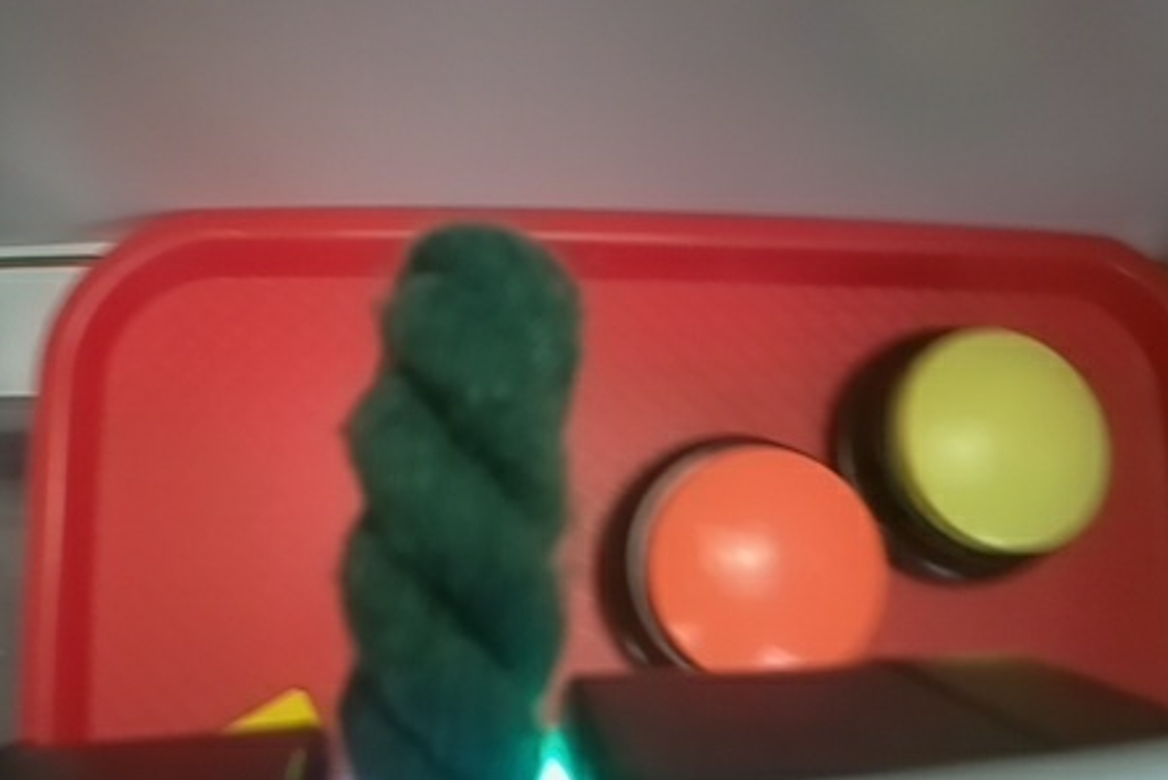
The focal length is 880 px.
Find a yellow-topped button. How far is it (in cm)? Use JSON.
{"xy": [994, 427], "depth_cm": 25.9}
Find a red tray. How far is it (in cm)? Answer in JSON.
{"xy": [210, 366], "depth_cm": 28.3}
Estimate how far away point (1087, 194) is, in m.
0.271
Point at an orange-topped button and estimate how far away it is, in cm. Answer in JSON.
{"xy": [754, 551], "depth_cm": 24.8}
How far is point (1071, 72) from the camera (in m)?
0.214
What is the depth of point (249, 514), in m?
0.278
